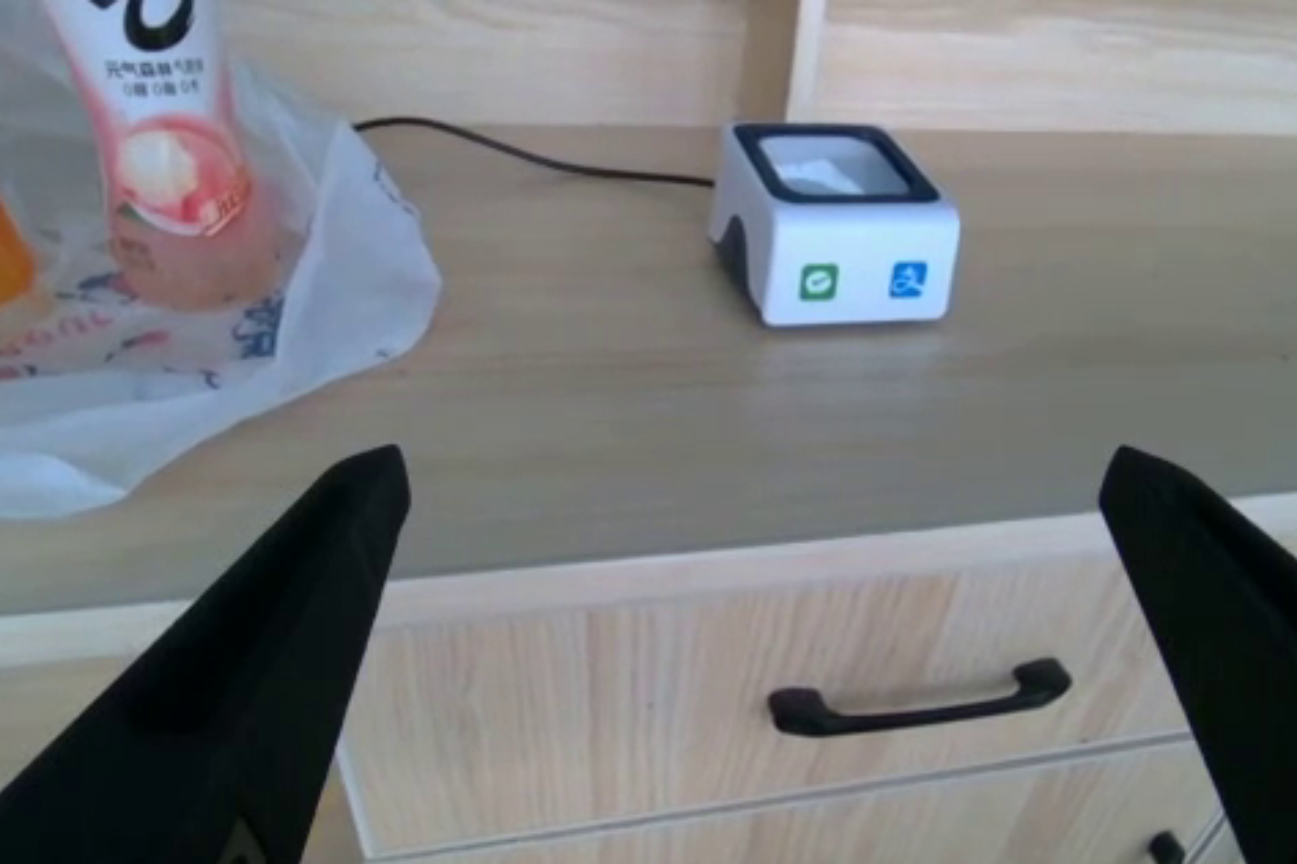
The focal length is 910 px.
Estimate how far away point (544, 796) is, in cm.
36.1
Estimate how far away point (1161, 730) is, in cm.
43.3
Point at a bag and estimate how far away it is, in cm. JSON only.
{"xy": [23, 434], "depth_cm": 26.8}
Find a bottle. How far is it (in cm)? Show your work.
Position in the image: (187, 204)
Opposite edges: (103, 163), (235, 128)
Apparent size = sqrt((235 - 103)^2 + (163 - 128)^2) = 137 px
True size: about 5.2 cm
Depth = focal length * true size / apparent size = 910 * 5.2 / 137 = 34.5 cm
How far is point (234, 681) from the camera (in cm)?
8.5
